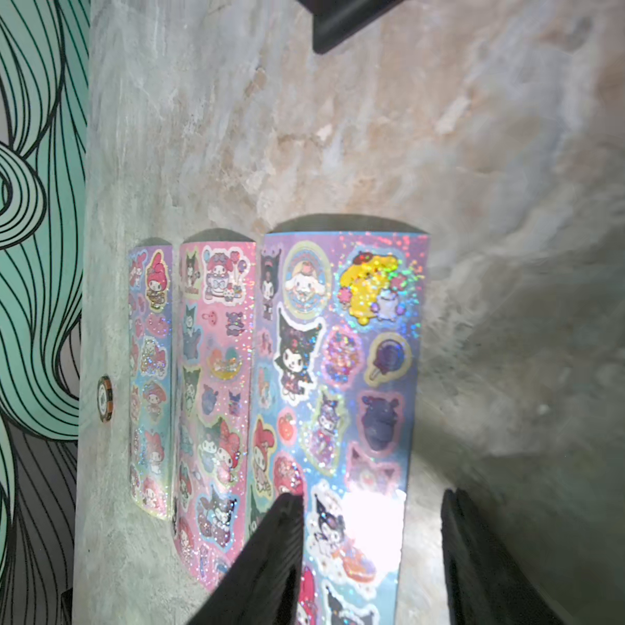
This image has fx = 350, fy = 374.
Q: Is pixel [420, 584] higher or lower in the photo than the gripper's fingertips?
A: In the photo, pixel [420, 584] appears lower than the gripper's fingertips.
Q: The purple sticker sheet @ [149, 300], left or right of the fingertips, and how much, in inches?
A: Taken left-right from the claw, the purple sticker sheet @ [149, 300] is located 5.5 in to the left.
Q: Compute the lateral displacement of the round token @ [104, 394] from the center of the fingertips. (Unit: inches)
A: The sideways correction needed to align the end effector with the round token @ [104, 394] is 9.5 in to the left.
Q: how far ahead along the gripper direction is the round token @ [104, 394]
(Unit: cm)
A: The remaining forward travel before the fingers are even with the round token @ [104, 394] is 19.1 cm.
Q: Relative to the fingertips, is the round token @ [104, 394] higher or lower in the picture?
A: The round token @ [104, 394] is higher in the picture.
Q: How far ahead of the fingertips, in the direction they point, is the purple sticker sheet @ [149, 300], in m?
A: Along the tool axis, the purple sticker sheet @ [149, 300] sits beyond the tool tip by 0.139 m.
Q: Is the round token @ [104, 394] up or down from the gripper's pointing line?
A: To aim directly at the round token @ [104, 394], the end effector must shift, in its own frame, down.
